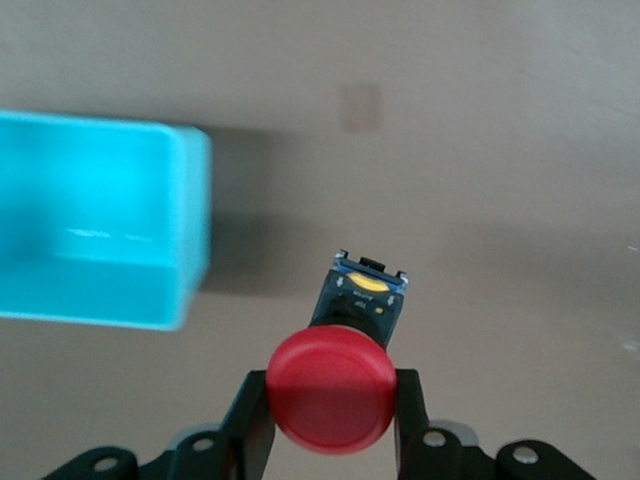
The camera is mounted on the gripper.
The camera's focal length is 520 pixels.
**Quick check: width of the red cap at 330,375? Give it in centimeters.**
3.7 centimeters

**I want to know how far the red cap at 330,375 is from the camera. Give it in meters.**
0.150 meters

